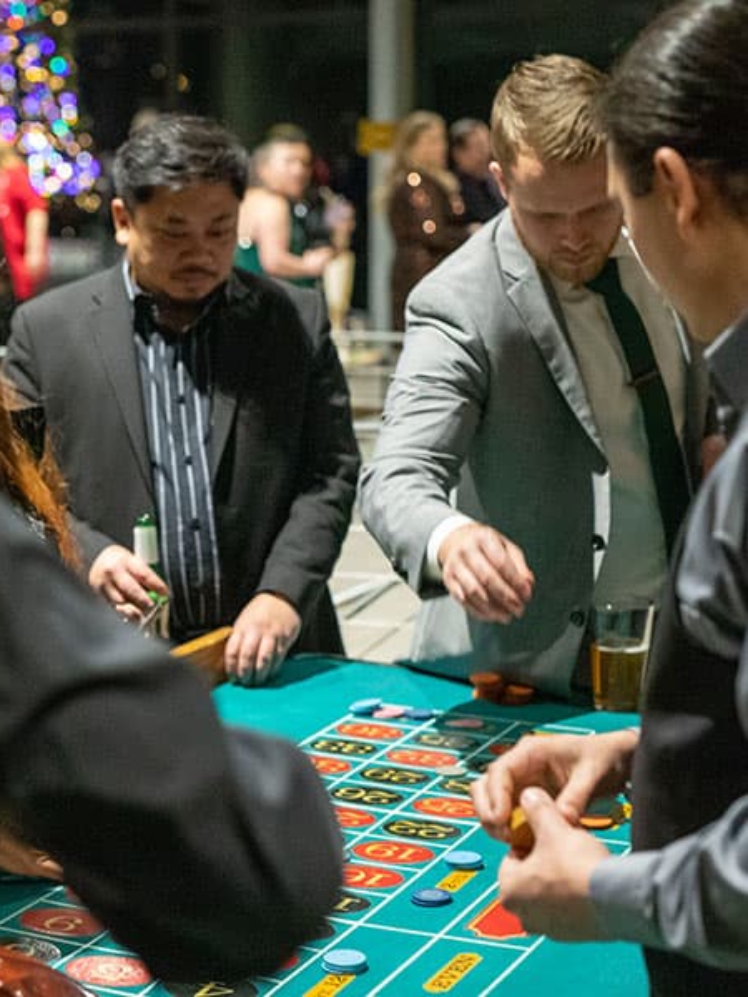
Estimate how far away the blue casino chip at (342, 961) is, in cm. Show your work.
Endpoints: (322, 961), (367, 961)
True size: about 4.9 cm
Size in the image = 367 - 322 = 45 px
Focal length: about 1750 px
Depth = focal length * true size / size in the image = 1750 * 4.9 / 45 = 190.6 cm
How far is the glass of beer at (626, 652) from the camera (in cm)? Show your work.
Endpoints: (626, 606), (612, 712)
True size: about 16.9 cm
Size in the image = sqrt((626 - 612)^2 + (712 - 606)^2) = 107 px
Depth = focal length * true size / size in the image = 1750 * 16.9 / 107 = 276.4 cm
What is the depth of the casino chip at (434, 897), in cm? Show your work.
Endpoints: (411, 899), (452, 896)
True size: about 4.8 cm
Size in the image = sqrt((452 - 411)^2 + (899 - 896)^2) = 41 px
Depth = focal length * true size / size in the image = 1750 * 4.8 / 41 = 204.9 cm
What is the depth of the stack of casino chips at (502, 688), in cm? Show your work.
Endpoints: (469, 679), (534, 695)
True size: about 11.2 cm
Size in the image = sqrt((534 - 469)^2 + (695 - 679)^2) = 67 px
Depth = focal length * true size / size in the image = 1750 * 11.2 / 67 = 292.5 cm
